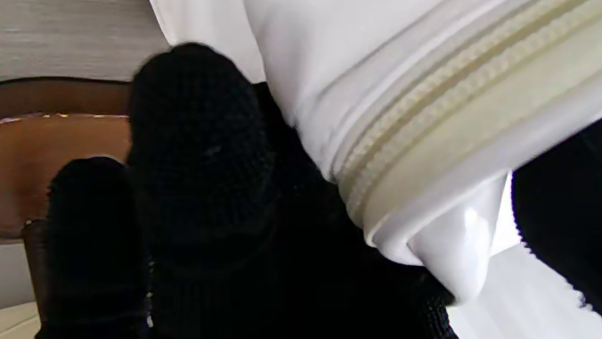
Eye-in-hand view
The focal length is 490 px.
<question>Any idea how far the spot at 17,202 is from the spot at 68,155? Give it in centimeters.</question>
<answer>Approx. 4.6 cm</answer>
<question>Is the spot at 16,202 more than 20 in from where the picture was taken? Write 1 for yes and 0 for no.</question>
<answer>0</answer>
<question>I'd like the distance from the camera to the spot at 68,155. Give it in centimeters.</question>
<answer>Approx. 20.1 cm</answer>
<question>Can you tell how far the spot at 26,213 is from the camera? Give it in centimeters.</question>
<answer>Approx. 23.5 cm</answer>
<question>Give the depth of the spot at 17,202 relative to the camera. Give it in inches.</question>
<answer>Approx. 8.8 in</answer>
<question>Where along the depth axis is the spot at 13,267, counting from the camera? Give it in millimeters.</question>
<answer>Approx. 319 mm</answer>
